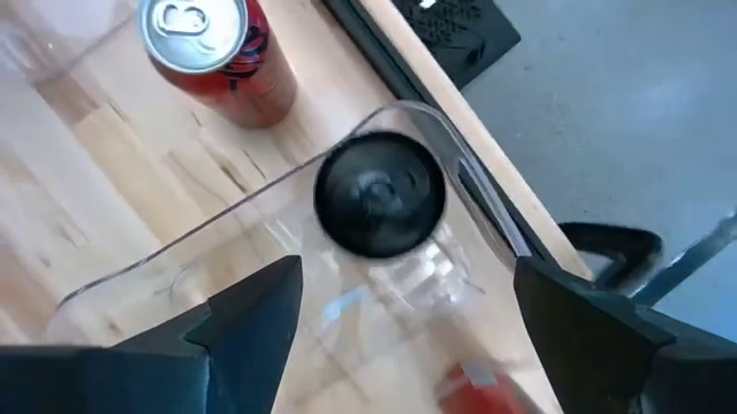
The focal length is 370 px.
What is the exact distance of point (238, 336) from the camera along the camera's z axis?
6.6 cm

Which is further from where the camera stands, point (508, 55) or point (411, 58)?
point (508, 55)

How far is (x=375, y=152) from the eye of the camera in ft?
0.503

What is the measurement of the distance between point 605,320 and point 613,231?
318 millimetres

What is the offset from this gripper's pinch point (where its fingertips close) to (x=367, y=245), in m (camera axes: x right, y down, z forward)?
(-0.013, -0.004, 0.044)

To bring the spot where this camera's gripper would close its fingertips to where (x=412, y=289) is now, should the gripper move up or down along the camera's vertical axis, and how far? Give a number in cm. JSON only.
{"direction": "down", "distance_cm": 4.9}

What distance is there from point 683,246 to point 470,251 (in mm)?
1298

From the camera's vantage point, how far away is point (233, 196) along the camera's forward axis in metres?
0.308

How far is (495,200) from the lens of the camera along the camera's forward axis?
1.013 ft

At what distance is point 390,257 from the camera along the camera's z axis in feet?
0.506

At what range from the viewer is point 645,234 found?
0.303m

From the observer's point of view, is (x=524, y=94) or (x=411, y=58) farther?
(x=524, y=94)

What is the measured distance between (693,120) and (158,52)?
155.8 cm

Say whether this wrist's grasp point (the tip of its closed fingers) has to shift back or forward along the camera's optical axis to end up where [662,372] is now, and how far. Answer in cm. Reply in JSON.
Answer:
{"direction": "back", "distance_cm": 5.1}

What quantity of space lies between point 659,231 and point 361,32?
1.330 m

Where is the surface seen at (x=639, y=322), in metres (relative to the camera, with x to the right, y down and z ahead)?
(0.048, 0.021, 0.067)

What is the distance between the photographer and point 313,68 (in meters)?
0.309

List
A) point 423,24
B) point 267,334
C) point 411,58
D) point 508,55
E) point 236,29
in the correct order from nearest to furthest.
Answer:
point 267,334, point 236,29, point 411,58, point 423,24, point 508,55

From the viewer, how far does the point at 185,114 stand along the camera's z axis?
12.00 inches

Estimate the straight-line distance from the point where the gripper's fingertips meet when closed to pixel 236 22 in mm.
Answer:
158

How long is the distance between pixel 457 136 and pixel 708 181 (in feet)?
4.527

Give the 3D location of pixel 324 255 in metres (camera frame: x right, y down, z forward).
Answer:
(-0.041, 0.038, 0.312)

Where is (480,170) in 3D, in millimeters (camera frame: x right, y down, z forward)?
(88, -32, 306)

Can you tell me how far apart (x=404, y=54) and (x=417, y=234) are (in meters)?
0.197

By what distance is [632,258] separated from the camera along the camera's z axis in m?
0.290

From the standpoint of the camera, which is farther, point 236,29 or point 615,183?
point 615,183

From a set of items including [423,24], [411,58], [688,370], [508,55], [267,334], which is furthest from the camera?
[508,55]
